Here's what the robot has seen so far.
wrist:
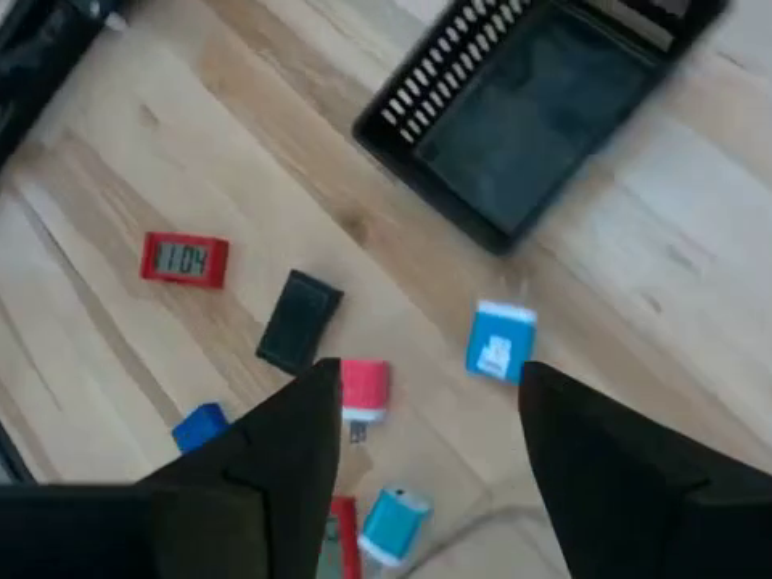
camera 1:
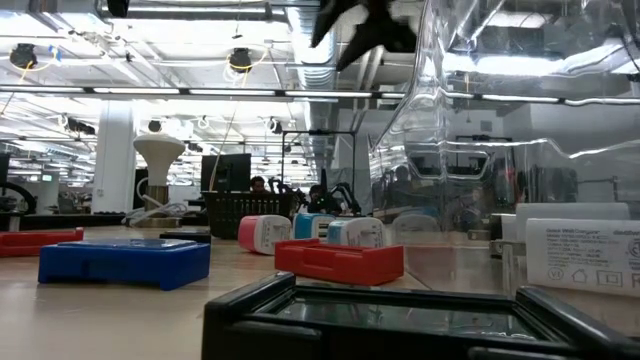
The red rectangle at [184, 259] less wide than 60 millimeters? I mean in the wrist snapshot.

yes

